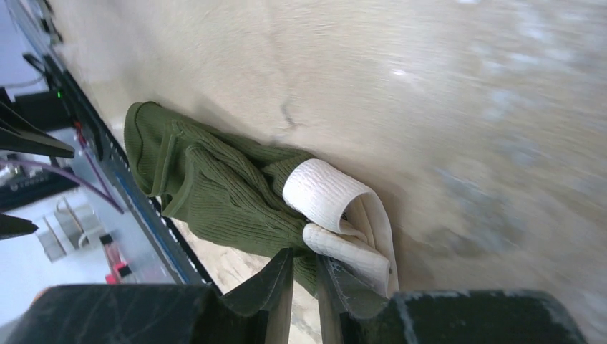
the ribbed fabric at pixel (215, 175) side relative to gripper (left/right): left
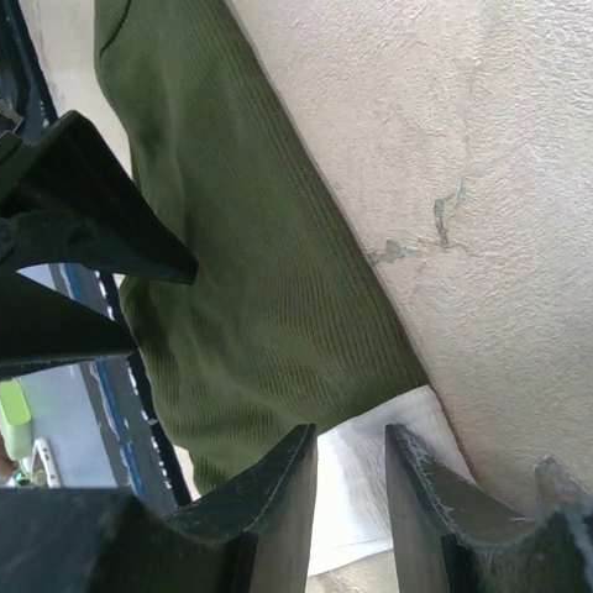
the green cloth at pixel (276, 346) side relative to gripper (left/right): left
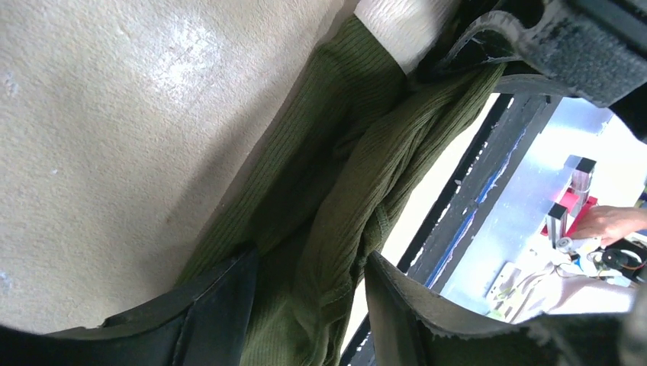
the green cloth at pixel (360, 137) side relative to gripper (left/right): right
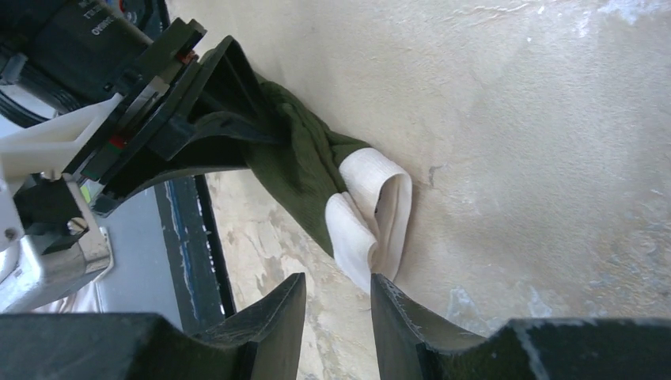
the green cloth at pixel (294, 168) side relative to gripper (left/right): left
